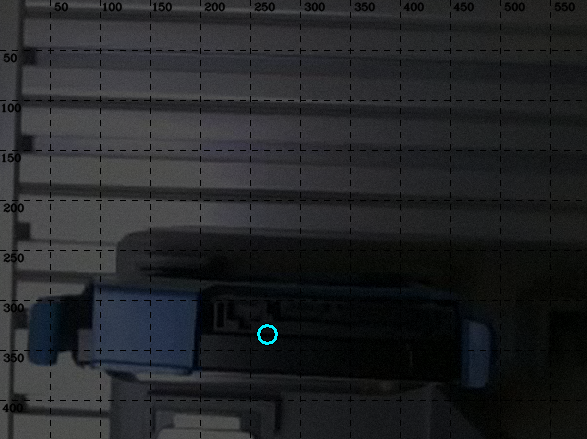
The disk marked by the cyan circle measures 2.4 centimetres across.
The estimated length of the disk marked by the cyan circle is 10.7 centimetres.
